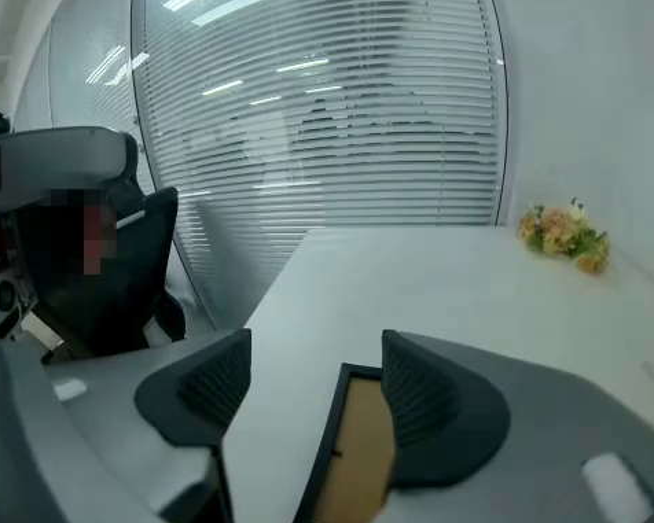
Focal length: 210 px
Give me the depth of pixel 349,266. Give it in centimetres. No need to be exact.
39 centimeters

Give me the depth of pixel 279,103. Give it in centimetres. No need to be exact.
42 centimeters

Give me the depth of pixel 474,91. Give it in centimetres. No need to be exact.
34 centimeters

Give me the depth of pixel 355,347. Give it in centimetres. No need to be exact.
24 centimeters

